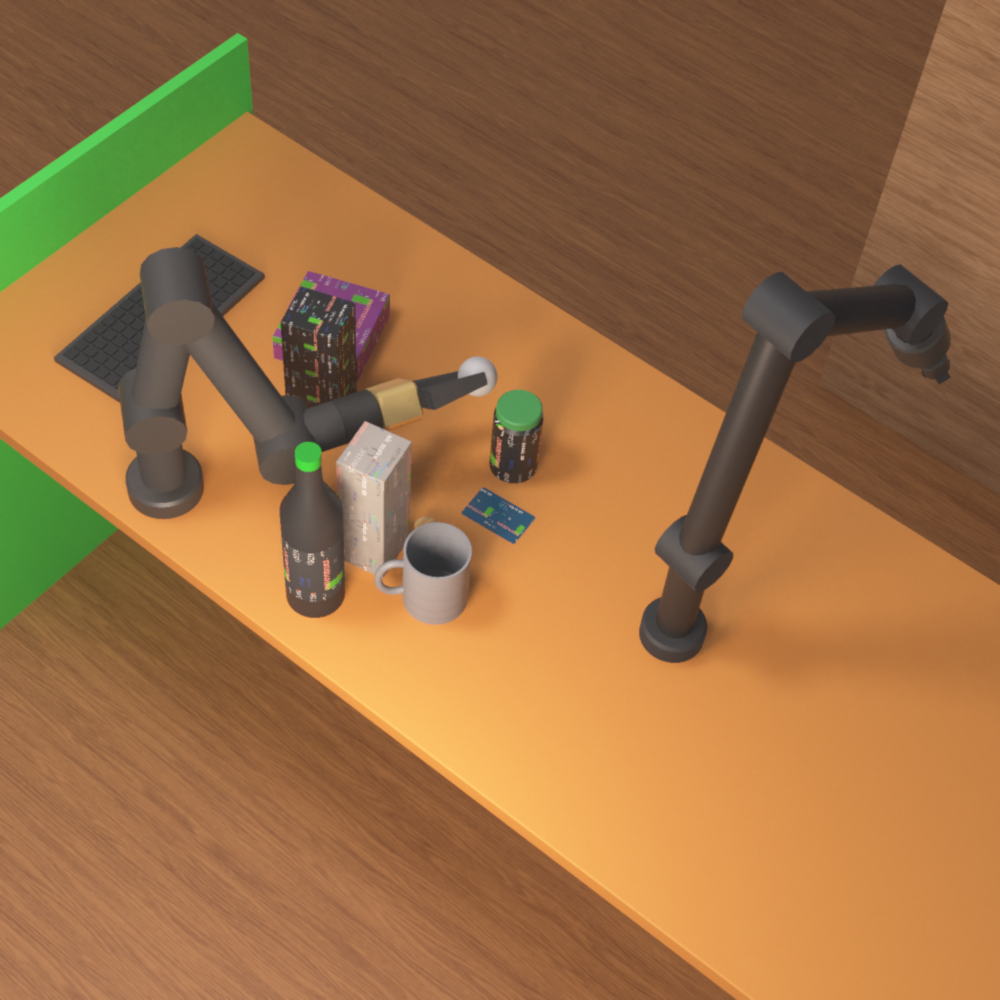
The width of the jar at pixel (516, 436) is 0.06 metres.
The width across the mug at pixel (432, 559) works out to 0.11 metres.
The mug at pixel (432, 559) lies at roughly 2.20 metres from the camera.
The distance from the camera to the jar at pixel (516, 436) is 2.22 metres.
